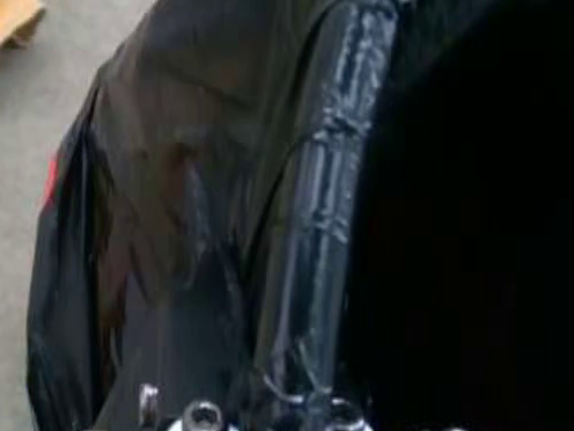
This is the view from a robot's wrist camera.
**Which sits closer to the camera, the point at (x=65, y=49) or the point at (x=464, y=413), in this frame? Return JSON.**
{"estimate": "point at (x=464, y=413)"}

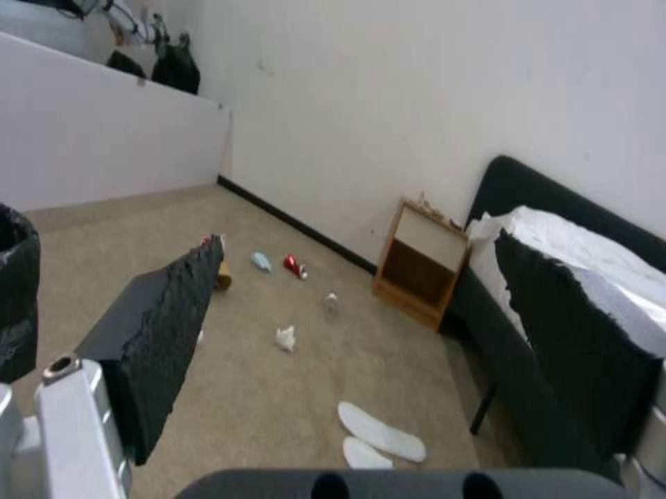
**Which sits closer to the camera, the point at (x=610, y=58) or the point at (x=379, y=407), in this frame? Return JSON.**
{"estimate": "point at (x=379, y=407)"}

